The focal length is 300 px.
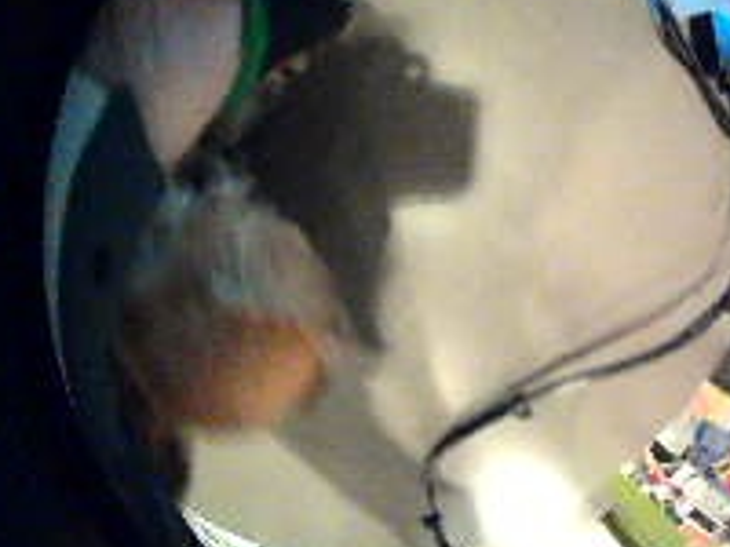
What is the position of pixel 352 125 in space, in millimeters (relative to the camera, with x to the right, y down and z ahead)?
(-7, -43, 87)

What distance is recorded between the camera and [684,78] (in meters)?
0.058

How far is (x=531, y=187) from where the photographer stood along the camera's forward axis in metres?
0.089

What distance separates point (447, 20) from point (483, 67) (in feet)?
0.070

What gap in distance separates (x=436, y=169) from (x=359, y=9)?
0.060 meters

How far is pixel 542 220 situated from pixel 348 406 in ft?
0.371

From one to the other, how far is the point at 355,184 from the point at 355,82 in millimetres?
32

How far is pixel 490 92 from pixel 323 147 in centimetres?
5.7

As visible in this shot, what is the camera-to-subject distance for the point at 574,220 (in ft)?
0.302

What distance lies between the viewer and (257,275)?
107 millimetres

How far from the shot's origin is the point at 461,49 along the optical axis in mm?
75

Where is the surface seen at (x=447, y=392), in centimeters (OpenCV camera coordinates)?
(3.1, 5.3, 12.5)

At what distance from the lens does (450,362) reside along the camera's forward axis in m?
0.119

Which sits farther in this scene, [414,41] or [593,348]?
[593,348]

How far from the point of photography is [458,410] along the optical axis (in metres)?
0.130

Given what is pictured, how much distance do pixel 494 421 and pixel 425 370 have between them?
52 millimetres

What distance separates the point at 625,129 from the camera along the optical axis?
0.245 feet

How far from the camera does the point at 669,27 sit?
0.155 feet

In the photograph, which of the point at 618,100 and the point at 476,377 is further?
the point at 476,377

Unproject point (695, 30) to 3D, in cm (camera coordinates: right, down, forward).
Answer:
(15.0, -12.5, 4.3)

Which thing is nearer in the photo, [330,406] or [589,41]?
[589,41]
